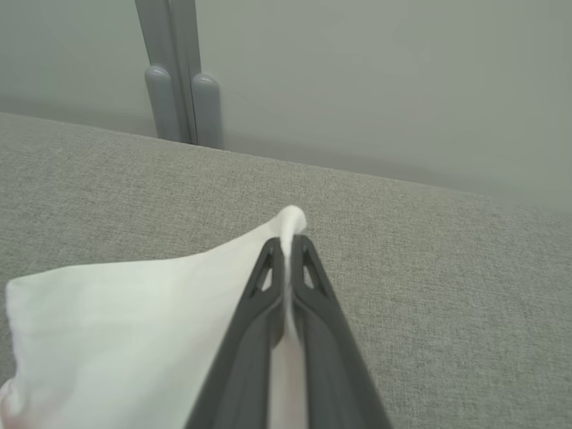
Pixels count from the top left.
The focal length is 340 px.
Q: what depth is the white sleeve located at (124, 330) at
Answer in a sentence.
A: The white sleeve located at (124, 330) sits 142 millimeters from the camera.
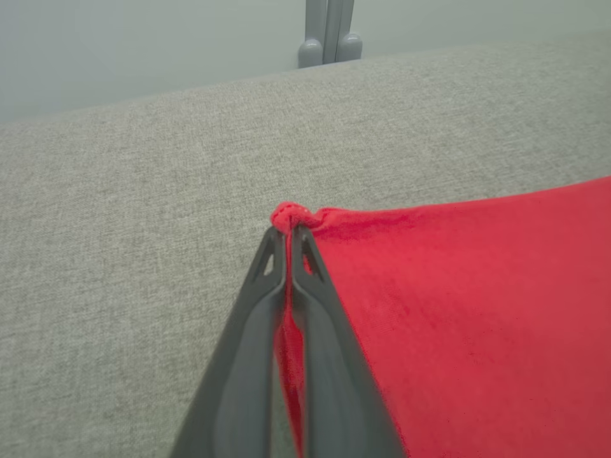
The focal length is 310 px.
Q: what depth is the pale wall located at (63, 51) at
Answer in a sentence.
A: The pale wall located at (63, 51) sits 380 millimeters from the camera.
